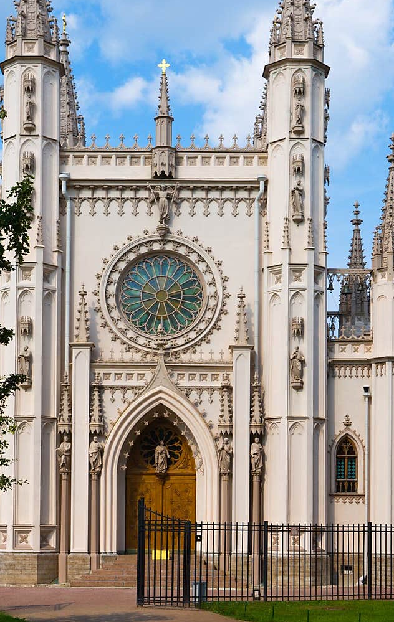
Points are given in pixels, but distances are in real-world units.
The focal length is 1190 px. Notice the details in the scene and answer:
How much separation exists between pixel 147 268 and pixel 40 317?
4631 millimetres

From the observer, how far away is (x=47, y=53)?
140ft

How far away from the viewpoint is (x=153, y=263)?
43.3 metres

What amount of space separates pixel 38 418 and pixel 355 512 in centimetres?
1138

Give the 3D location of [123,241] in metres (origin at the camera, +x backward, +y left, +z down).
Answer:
(-42.92, 2.64, -2.51)

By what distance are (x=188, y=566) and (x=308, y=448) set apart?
445 inches

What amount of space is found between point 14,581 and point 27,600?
246 inches

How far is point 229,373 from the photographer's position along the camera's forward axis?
137 ft

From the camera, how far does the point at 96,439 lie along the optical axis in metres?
41.0

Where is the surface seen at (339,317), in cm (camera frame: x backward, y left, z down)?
(-4332, -517, 23)

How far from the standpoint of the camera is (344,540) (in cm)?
4108

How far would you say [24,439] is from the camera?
40.5m

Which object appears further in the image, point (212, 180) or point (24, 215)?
point (212, 180)

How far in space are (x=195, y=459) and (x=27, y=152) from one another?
12.3 metres

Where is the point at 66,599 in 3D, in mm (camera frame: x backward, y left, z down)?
(-33823, 3676, 8121)

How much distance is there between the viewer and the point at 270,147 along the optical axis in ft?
140

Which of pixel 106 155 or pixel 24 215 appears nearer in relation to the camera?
pixel 24 215

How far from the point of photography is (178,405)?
136ft

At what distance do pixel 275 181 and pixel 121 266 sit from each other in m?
6.31

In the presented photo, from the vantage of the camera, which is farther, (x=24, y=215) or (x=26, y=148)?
(x=26, y=148)

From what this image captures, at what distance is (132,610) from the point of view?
29264 millimetres
